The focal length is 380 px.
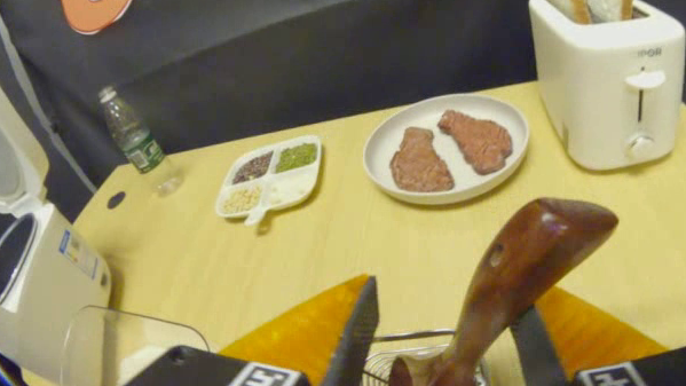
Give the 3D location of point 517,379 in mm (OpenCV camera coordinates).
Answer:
(109, 158, 211)

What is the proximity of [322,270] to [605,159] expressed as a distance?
315mm

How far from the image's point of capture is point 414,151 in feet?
1.46

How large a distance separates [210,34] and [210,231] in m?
0.43

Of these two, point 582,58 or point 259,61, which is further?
point 259,61

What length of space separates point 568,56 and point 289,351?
31.9 cm

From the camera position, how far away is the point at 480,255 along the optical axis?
12.31 inches

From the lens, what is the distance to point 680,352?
56 millimetres

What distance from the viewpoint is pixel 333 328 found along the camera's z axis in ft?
0.38

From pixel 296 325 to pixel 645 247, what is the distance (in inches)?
11.44

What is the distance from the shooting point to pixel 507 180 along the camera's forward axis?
368mm

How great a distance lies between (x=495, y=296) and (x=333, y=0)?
0.61 metres

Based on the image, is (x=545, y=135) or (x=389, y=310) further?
(x=545, y=135)

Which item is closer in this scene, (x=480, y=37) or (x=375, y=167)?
(x=375, y=167)

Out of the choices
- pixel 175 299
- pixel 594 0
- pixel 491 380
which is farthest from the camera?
pixel 175 299

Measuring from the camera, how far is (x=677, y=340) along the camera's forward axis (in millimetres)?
164

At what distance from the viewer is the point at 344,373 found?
0.10 m

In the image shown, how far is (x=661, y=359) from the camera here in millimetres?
58

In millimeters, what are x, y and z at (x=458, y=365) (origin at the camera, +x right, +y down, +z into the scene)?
(39, 78, 124)

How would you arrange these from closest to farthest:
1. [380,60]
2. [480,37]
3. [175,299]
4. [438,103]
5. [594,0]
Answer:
[594,0] < [175,299] < [438,103] < [480,37] < [380,60]

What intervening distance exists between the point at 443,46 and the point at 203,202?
19.71 inches

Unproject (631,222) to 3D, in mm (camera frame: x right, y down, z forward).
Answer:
(253, 42, 257)

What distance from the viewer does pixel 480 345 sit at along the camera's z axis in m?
0.12
